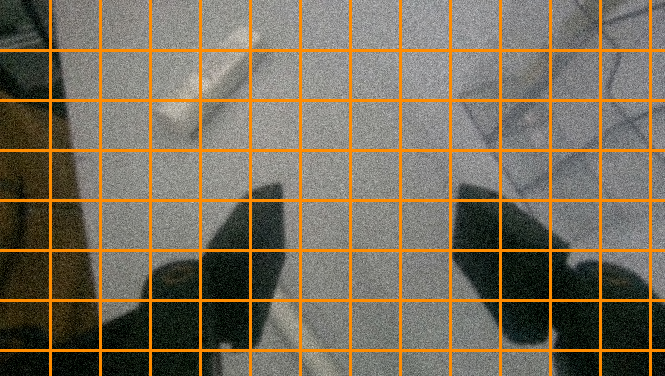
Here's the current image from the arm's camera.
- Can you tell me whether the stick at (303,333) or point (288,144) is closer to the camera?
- The stick at (303,333)
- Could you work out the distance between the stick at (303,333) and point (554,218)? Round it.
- 6 in
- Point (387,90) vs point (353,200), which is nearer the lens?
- Point (353,200)
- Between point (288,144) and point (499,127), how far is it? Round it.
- 5 in
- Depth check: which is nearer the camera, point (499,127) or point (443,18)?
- Point (499,127)
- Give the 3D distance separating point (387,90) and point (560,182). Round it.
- 5 in
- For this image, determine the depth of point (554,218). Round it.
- 8 in
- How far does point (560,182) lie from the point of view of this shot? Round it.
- 7 in
